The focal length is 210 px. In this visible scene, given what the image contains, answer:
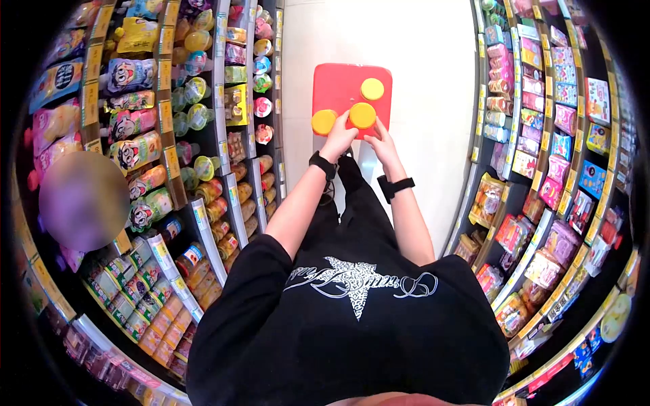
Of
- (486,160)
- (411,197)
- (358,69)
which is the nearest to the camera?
(411,197)

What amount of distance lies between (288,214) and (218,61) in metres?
0.625

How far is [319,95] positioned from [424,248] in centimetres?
62.0

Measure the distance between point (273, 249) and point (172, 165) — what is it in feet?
1.265

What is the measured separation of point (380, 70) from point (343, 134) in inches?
16.31

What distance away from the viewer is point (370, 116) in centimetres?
47.7

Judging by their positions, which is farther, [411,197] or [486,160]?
[486,160]

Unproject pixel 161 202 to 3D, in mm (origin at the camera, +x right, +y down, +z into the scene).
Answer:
(-434, -5, 404)

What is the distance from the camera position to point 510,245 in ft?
2.602

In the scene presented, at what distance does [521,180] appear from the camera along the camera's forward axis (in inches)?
30.15

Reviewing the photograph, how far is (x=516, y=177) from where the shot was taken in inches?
30.63

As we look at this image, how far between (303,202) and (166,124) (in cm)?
41.1

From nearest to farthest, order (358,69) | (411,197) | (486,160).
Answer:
(411,197) < (358,69) < (486,160)

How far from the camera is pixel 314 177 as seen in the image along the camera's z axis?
1.242 feet

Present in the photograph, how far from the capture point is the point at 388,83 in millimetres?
616

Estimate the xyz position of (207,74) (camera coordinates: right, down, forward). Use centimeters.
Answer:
(-42.4, -44.7, 51.8)

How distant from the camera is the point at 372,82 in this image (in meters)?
0.510

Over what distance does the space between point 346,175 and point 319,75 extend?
0.629 meters

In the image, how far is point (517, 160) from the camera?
28.19 inches

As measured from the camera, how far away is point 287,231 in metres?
0.344

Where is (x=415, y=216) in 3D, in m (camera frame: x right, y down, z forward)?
(0.171, 0.025, 0.390)
